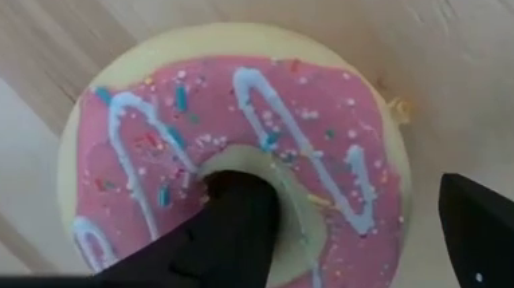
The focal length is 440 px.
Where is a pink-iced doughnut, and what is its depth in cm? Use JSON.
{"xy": [283, 113], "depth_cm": 8.3}
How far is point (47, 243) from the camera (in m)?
0.138
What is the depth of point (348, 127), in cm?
8.4
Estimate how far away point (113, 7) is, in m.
0.112
